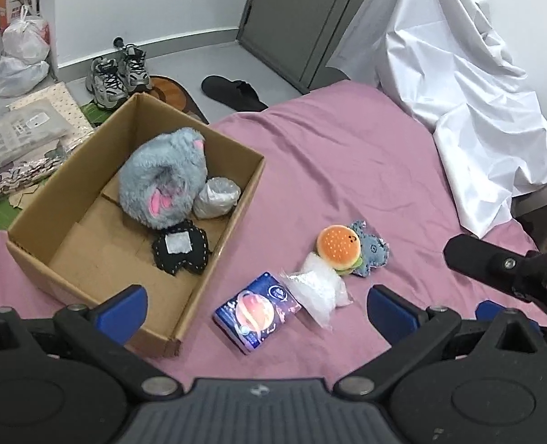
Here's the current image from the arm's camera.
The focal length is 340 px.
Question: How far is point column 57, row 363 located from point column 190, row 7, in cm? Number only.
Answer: 143.2

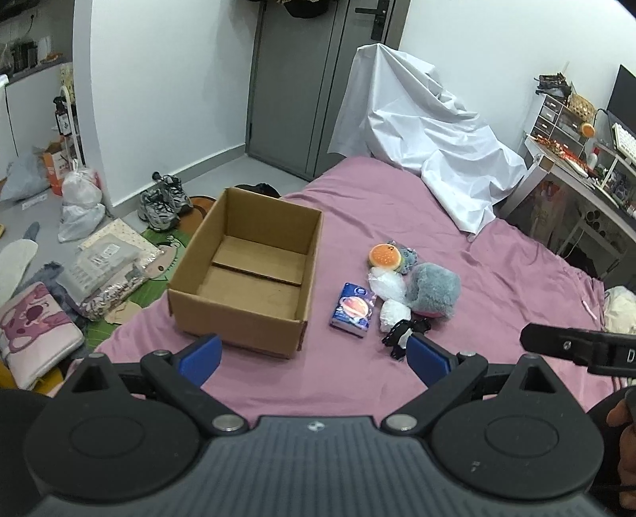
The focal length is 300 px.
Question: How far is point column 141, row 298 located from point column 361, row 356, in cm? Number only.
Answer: 77.2

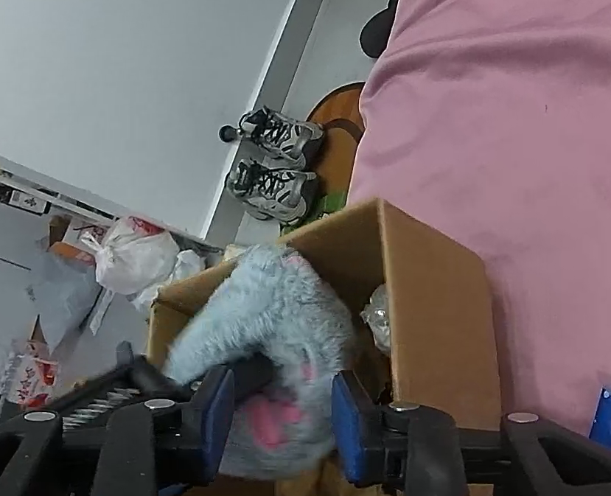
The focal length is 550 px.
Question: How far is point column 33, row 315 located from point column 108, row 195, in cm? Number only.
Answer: 124.6

